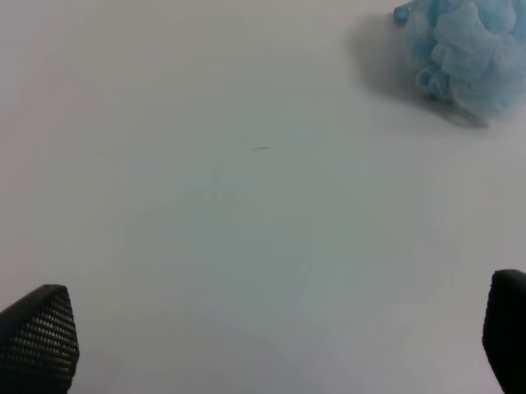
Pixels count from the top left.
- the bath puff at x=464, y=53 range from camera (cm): 42
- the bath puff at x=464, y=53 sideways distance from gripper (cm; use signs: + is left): -17
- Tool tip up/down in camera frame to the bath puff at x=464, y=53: up
